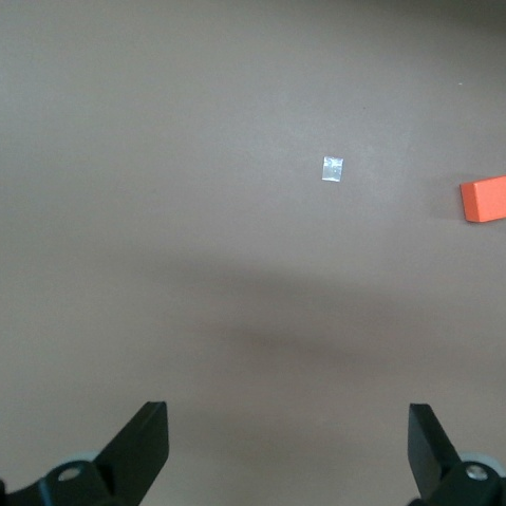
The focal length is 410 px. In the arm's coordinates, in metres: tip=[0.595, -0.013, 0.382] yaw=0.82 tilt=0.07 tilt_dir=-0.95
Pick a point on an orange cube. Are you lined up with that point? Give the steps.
Orange cube: pixel (491, 200)
Going straight down, the gripper lands at: (311, 260)
Gap right in the image ≈ 0.220 m
Gap up in the image ≈ 0.077 m
Image right, in the arm's axes = (cos(yaw), sin(yaw)) = (cos(0.82), sin(0.82)) = (0.682, 0.731)
Image up, in the arm's axes = (-sin(yaw), cos(yaw)) = (-0.731, 0.682)
Move = gap right * image right + gap up * image up = 0.220 * (0.682, 0.731) + 0.077 * (-0.731, 0.682) = (0.094, 0.213) m
New position = tip + move = (0.595, -0.013) + (0.094, 0.213) = (0.689, 0.200) m
Distance to move = sqrt(0.094^2 + 0.213^2) = 0.233 m
Lined up (within 0.02 m)? 0.233 >= 0.02, so no
